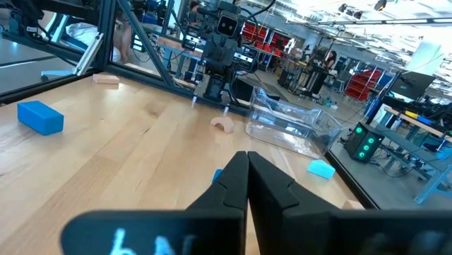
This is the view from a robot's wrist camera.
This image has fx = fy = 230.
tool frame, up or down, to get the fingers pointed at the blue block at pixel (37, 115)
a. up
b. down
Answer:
b
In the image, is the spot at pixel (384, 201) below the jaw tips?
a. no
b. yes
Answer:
b
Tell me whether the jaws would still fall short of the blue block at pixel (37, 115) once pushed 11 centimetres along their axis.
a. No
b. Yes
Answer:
b
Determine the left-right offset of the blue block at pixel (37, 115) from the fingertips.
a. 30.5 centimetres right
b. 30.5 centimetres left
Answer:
b
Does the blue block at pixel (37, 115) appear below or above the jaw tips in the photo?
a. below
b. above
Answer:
b
